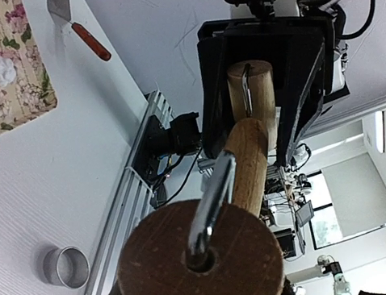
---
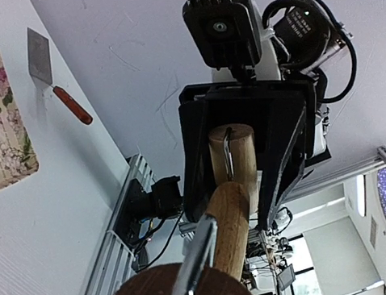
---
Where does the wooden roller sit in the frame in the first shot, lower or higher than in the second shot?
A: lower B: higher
B
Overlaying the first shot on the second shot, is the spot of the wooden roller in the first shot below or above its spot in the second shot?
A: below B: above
B
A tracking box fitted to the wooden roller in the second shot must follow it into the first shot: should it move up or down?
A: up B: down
A
